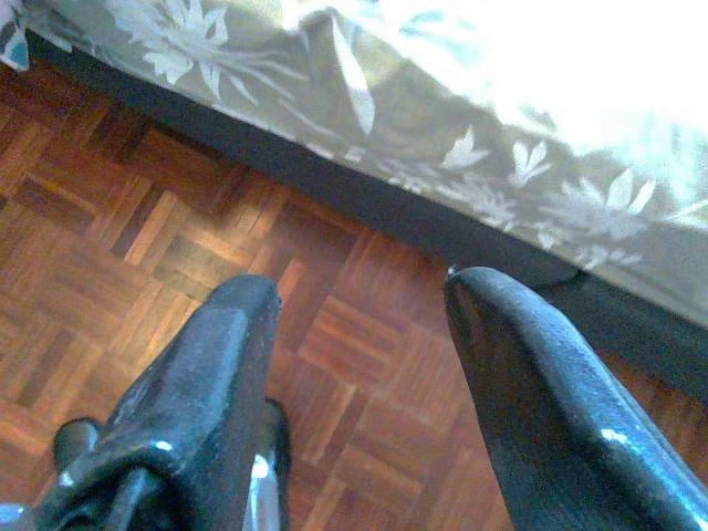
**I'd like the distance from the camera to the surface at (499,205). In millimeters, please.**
It's 426 mm away.

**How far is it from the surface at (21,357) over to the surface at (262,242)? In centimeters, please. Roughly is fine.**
My estimate is 40 cm.

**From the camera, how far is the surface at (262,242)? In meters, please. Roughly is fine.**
About 0.70 m.

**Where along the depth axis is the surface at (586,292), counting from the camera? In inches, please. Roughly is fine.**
It's 21 in away.

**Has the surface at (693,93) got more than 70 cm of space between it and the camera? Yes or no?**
no

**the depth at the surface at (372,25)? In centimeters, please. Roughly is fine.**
The depth is 32 cm.

